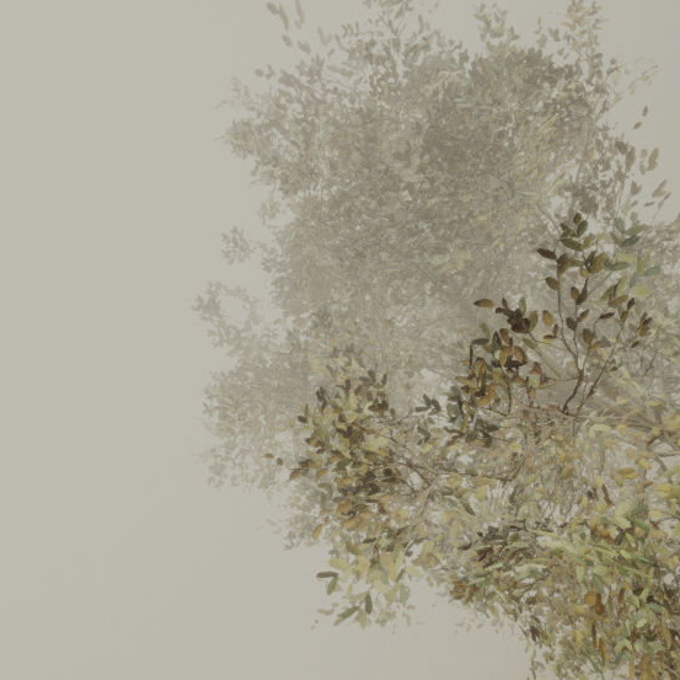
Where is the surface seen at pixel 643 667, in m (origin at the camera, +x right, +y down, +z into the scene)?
(2.31, 2.49, 2.88)

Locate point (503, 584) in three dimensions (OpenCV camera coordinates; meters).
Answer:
(1.31, 1.97, 3.08)

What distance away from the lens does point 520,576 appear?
2.58m

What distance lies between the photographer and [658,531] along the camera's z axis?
2932 mm

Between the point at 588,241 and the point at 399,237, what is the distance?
137 inches

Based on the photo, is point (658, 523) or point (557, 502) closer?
point (557, 502)

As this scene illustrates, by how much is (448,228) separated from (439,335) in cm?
199

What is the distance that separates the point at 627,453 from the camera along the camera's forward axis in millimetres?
2590

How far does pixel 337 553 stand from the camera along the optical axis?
4.68 meters

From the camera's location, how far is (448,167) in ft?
19.5

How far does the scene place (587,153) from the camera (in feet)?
19.5

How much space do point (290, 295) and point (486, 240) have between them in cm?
399

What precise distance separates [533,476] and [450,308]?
5.18m

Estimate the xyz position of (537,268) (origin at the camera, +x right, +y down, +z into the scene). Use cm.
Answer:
(432, -154, 867)

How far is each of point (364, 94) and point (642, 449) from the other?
20.3 feet

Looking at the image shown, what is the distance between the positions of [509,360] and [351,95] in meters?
5.32

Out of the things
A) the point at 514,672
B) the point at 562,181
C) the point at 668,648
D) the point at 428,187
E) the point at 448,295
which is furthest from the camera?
the point at 514,672

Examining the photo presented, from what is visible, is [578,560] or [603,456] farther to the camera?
[603,456]

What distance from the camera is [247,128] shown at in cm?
606

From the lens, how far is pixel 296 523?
24.0 ft

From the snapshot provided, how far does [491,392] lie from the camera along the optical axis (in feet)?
9.02

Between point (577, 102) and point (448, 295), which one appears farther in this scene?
point (448, 295)

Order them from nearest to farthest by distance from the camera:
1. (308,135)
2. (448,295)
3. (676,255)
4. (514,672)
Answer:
(308,135)
(448,295)
(676,255)
(514,672)
